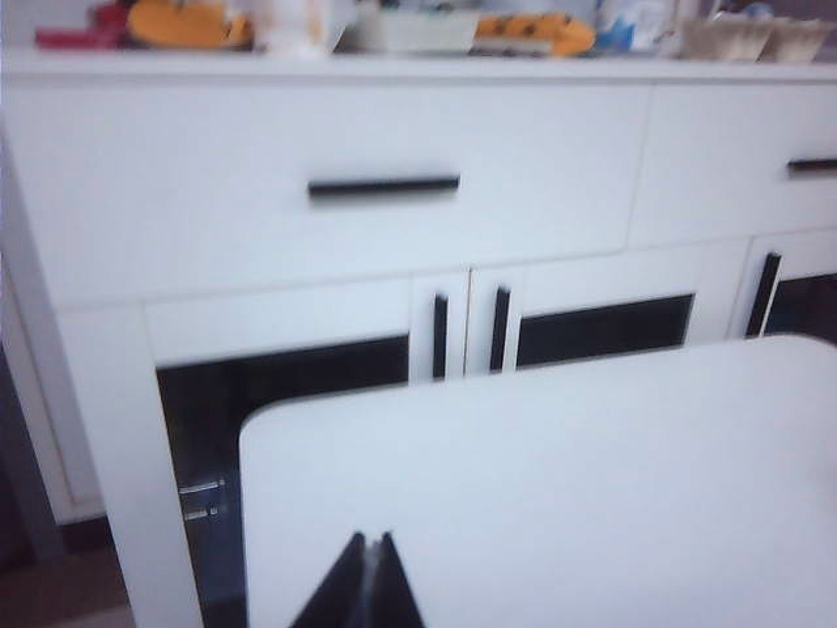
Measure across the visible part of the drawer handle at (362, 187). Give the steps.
Actual size ≈ 14.6 cm
Edges: (309, 190), (458, 184)
Size in the image = √((458 − 309)² + (190 − 184)²) = 149 px
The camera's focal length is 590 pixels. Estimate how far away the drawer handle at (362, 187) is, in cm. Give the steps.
Distance = focal length × actual size / size in the image = 590 × 14.6 / 149 = 57.8 cm
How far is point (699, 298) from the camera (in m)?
0.79
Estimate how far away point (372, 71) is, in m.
0.52
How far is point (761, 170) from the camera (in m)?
0.73
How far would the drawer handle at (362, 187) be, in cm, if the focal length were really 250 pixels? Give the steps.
Distance = focal length × actual size / size in the image = 250 × 14.6 / 149 = 24.5 cm
